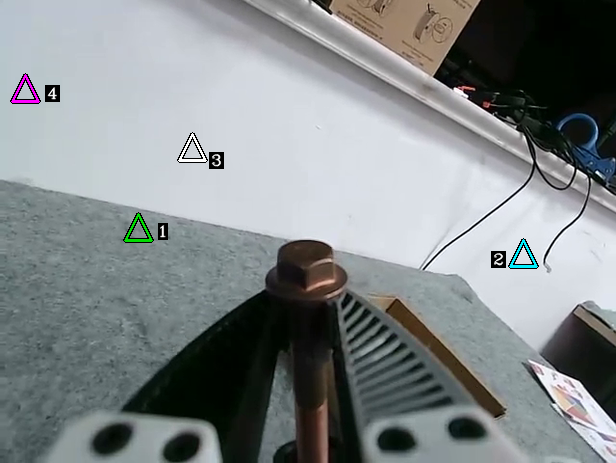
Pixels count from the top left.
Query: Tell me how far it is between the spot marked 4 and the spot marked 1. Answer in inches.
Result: 6
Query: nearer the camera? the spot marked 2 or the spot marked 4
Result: spot marked 4
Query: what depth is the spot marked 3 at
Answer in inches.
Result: 19
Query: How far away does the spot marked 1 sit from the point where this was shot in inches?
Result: 16
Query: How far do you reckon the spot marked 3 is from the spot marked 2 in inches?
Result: 28
